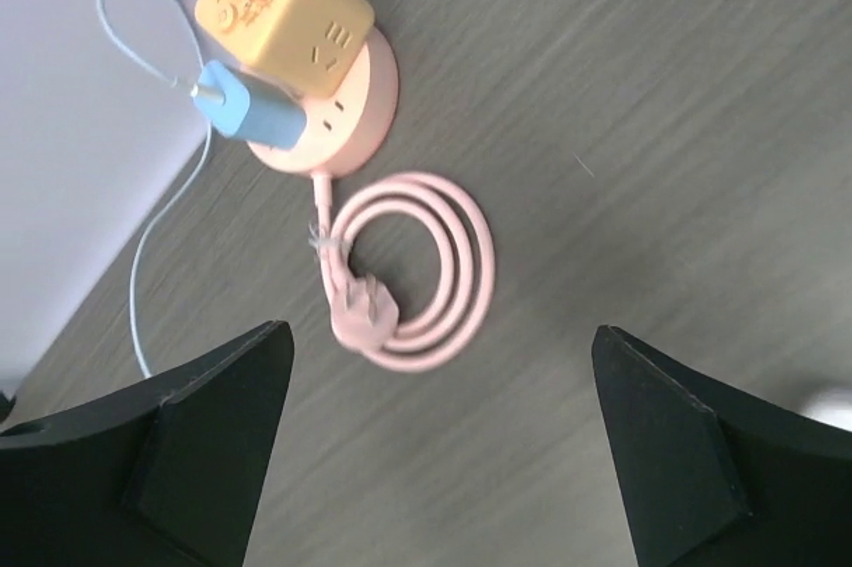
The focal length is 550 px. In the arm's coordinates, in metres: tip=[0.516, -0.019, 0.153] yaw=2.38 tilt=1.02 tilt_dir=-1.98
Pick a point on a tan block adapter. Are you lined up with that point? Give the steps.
Tan block adapter: at (290, 23)
Going straight down, the gripper lands at: (579, 327)
Gap right in the image ≈ -0.108 m
Gap up in the image ≈ 0.138 m
Image right, in the arm's axes = (cos(yaw), sin(yaw)) = (cos(2.38), sin(2.38)) = (-0.724, 0.690)
Image up, in the arm's axes = (-sin(yaw), cos(yaw)) = (-0.690, -0.724)
Move = gap right × image right + gap up × image up = -0.108 × (-0.724, 0.690) + 0.138 × (-0.690, -0.724) = (-0.017, -0.174) m
Goal = tip + move = (0.516, -0.019) + (-0.017, -0.174) = (0.499, -0.193) m
Distance to move = √((-0.017)² + (-0.174)²) = 0.175 m
Lined up (within 0.02 m)? 0.175 ≥ 0.02, so no
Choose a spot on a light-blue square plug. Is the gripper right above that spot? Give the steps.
Light-blue square plug: at (257, 114)
Going straight down, the gripper lands at: (579, 327)
Gap right in the image ≈ -0.146 m
Gap up in the image ≈ 0.107 m
Image right, in the arm's axes = (cos(yaw), sin(yaw)) = (cos(2.38), sin(2.38)) = (-0.724, 0.690)
Image up, in the arm's axes = (-sin(yaw), cos(yaw)) = (-0.690, -0.724)
Move = gap right × image right + gap up × image up = -0.146 × (-0.724, 0.690) + 0.107 × (-0.690, -0.724) = (0.032, -0.178) m
Goal = tip + move = (0.516, -0.019) + (0.032, -0.178) = (0.548, -0.197) m
Distance to move = √(0.032² + (-0.178)²) = 0.181 m
Lined up (within 0.02 m)? 0.181 ≥ 0.02, so no
